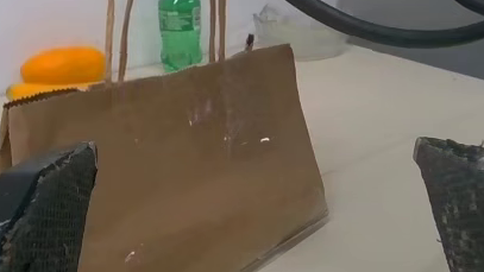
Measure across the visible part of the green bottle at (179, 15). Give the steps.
Physical span ≈ 5.8 cm
Opposite edges: (160, 16), (200, 15)
Span in the image = √((200 - 160)² + (16 - 15)²) = 40 px
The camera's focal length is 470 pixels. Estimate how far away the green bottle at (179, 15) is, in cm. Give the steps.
Distance from the camera = focal length · physical span / span in the image = 470 · 5.8 / 40 = 68.2 cm
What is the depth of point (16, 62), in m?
0.64
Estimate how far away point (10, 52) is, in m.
0.64
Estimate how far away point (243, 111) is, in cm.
30.8
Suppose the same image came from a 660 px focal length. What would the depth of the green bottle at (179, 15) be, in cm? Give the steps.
Distance from the camera = focal length · physical span / span in the image = 660 · 5.8 / 40 = 95.7 cm
